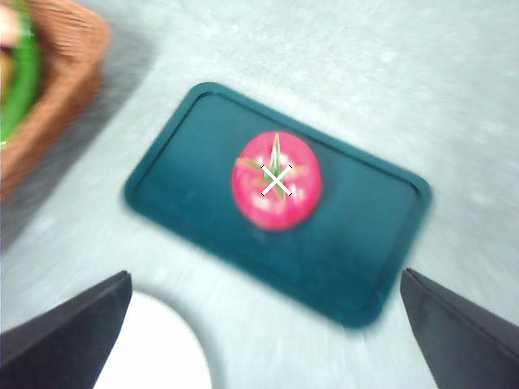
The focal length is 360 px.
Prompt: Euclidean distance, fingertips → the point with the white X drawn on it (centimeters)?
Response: 16.2 cm

